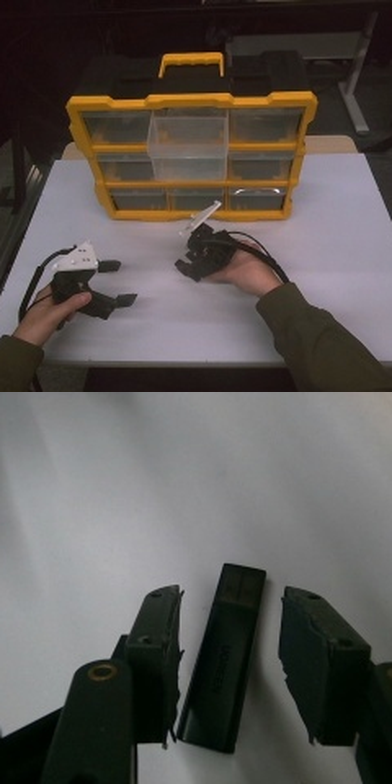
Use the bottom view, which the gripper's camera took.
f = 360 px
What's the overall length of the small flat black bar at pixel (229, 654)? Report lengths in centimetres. 5.5 centimetres.
